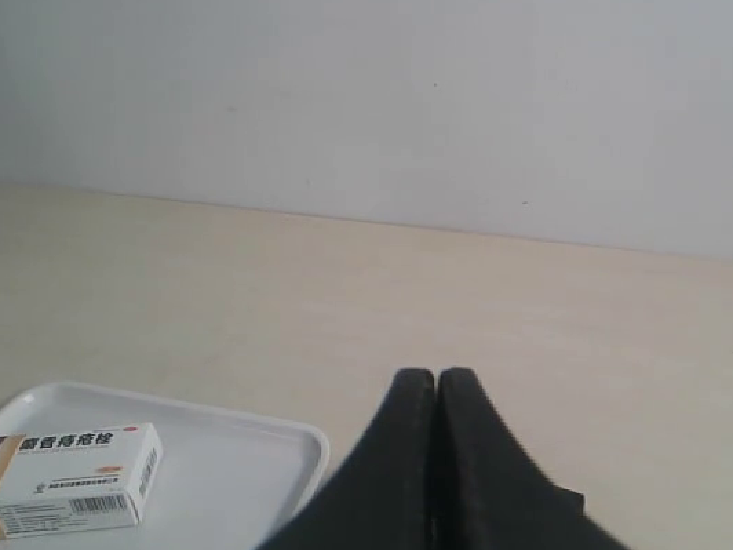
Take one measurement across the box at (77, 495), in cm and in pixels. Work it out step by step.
Actual size ≈ 6.1 cm
Edge pixels: (72, 432), (81, 531)
Apparent size = sqrt((81 - 72)^2 + (531 - 432)^2) = 99 px
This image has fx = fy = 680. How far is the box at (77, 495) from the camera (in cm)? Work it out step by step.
Depth = focal length * actual size / apparent size = 680 * 6.1 / 99 = 41.9 cm
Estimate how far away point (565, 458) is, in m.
0.466
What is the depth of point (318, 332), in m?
0.590
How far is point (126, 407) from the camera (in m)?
0.516
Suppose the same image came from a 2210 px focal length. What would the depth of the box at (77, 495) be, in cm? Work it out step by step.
Depth = focal length * actual size / apparent size = 2210 * 6.1 / 99 = 136.2 cm
